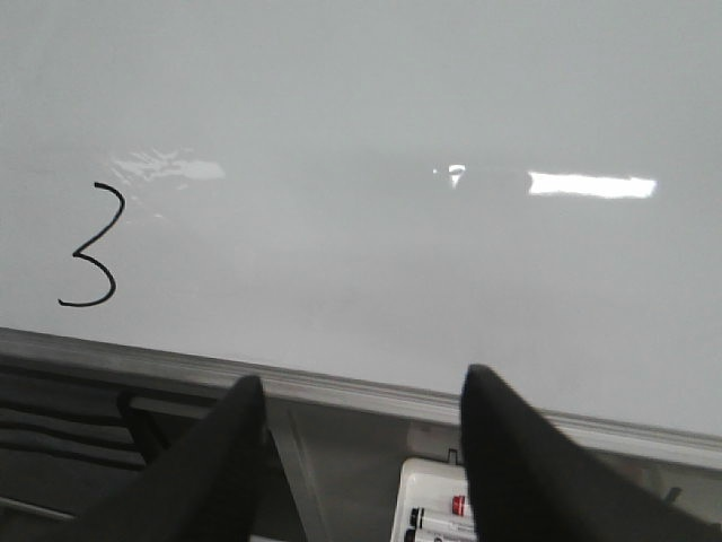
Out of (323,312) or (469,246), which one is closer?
(469,246)

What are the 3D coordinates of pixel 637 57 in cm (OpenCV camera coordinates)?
(13.4, -9.9, 27.4)

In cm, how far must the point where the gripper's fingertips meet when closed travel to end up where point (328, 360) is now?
23.0

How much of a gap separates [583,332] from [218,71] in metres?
0.258

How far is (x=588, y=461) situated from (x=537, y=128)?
24.1 cm

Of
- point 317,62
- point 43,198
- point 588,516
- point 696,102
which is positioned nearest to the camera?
point 588,516

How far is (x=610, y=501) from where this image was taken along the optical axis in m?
0.069

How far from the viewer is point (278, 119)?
1.069ft

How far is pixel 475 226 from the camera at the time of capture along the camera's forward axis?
0.309 meters

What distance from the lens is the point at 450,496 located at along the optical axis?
17.02 inches

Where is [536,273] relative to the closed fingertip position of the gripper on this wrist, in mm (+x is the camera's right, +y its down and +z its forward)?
(94, -24, 189)

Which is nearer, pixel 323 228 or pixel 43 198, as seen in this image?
pixel 323 228

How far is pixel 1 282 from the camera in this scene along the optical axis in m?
0.393

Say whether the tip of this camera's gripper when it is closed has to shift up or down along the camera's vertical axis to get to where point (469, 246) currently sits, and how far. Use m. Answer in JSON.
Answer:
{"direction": "up", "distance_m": 0.039}

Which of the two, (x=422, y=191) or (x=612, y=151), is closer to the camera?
(x=612, y=151)

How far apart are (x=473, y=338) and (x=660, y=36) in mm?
181

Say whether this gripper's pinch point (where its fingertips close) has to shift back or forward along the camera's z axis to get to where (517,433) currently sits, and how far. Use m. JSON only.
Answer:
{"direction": "back", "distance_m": 0.030}

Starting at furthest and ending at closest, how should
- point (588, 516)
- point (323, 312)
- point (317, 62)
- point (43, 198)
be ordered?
point (43, 198), point (323, 312), point (317, 62), point (588, 516)

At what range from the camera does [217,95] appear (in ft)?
1.091

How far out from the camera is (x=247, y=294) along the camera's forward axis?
1.148 feet

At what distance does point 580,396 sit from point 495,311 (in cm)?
6.7

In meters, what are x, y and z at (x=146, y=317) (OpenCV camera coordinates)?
(-0.146, 0.039, 0.370)

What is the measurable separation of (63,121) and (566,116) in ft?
1.016

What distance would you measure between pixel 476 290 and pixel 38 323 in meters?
0.303

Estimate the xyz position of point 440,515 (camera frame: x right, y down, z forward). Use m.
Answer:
(0.057, 0.195, 0.424)

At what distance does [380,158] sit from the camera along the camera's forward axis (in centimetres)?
31.5

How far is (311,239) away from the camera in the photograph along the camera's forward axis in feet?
1.095
